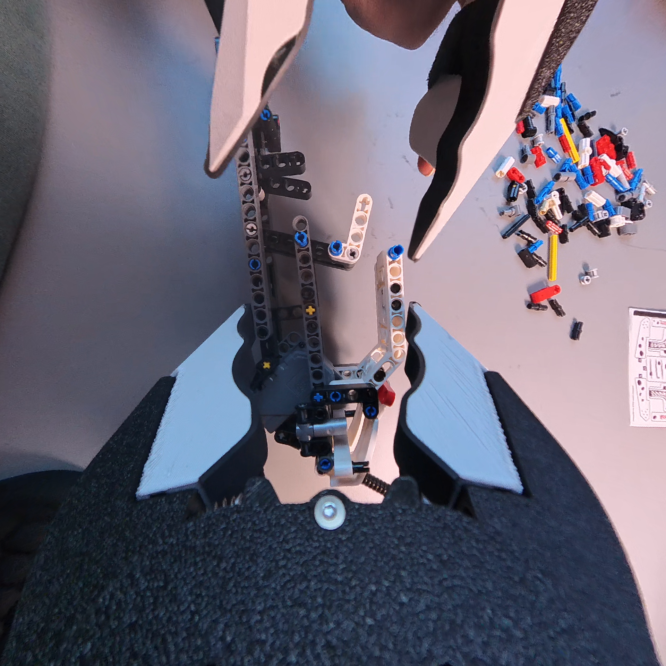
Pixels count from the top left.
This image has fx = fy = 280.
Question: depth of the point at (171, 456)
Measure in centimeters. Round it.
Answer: 7 cm

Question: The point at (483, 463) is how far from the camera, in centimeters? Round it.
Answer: 6 cm

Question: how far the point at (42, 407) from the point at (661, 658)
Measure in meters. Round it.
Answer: 0.53 m

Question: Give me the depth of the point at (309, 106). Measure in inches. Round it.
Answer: 8 in

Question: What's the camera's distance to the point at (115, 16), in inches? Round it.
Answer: 7 in

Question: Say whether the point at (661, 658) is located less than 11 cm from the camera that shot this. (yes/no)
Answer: no

